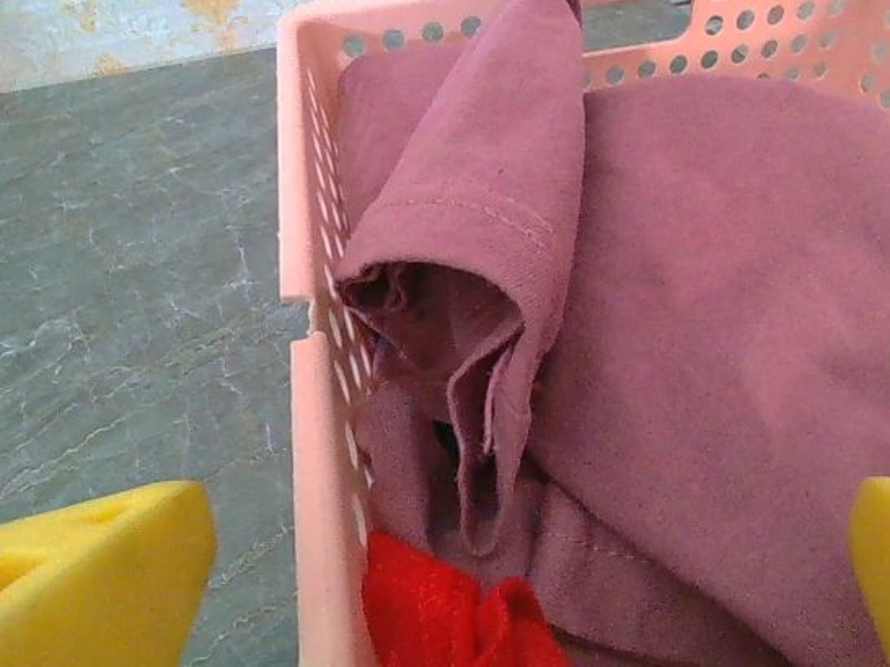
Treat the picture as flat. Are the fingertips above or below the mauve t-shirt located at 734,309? Below.
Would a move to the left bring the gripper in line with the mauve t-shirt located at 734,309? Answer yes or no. No.
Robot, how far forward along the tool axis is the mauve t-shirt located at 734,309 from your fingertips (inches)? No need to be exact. 2 in.
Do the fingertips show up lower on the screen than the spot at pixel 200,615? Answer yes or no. No.
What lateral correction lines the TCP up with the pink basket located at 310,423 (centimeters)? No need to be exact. 3 cm left.
